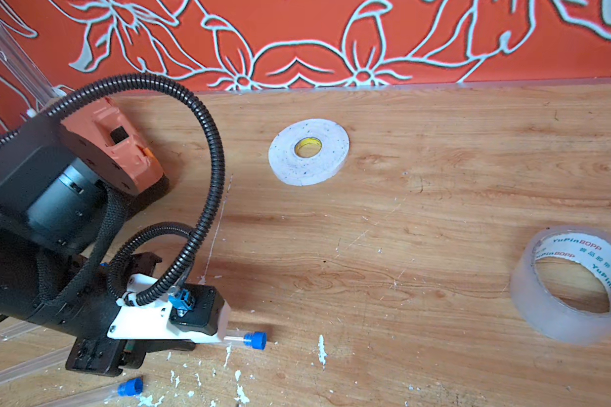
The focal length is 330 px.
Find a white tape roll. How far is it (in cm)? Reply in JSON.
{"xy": [586, 246], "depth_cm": 32.0}
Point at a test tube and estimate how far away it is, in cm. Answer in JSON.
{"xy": [62, 406], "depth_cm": 35.5}
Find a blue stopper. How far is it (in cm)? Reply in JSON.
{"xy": [131, 387], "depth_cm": 34.7}
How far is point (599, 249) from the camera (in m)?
0.313
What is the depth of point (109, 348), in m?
0.284
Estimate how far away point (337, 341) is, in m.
0.346
